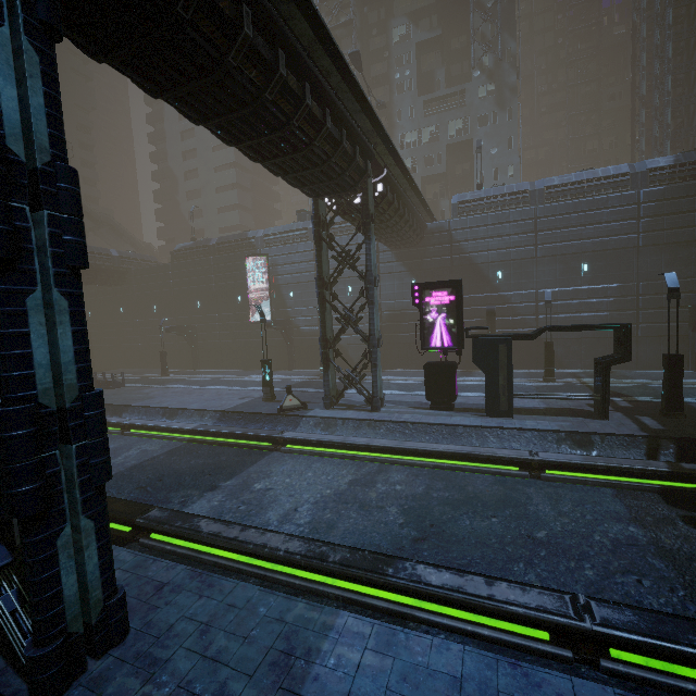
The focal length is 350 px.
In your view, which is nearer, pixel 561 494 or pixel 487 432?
pixel 561 494

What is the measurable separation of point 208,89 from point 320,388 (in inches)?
695

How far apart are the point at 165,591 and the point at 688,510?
12729 millimetres

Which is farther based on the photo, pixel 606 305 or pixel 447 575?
pixel 606 305

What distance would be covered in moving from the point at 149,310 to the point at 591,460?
43.7 meters

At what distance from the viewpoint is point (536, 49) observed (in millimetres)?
56750

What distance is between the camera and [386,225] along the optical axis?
21672 millimetres

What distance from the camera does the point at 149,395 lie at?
24.6 metres

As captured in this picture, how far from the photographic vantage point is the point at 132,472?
1393 centimetres

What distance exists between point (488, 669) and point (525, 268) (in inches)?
1035

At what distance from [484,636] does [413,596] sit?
50.9 inches

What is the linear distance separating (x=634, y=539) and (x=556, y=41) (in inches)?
2996

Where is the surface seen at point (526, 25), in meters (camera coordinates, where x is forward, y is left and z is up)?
(56.94, -29.27, 52.76)

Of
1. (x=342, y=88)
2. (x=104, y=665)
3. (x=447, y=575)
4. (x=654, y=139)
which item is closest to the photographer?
(x=104, y=665)

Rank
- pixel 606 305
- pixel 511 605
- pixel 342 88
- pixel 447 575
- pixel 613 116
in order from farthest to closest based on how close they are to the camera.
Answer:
pixel 613 116, pixel 606 305, pixel 342 88, pixel 447 575, pixel 511 605

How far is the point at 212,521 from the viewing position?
8758mm

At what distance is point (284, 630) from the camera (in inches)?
202

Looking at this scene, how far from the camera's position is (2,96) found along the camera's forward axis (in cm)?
397

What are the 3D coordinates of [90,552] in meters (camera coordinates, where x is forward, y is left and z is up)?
(4.73, 3.49, -2.78)

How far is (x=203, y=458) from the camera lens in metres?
15.0

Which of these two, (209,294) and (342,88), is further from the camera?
(209,294)

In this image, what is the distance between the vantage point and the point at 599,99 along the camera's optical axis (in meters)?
53.0

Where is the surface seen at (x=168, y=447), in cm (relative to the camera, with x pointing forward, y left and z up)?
(1667, 862, -477)
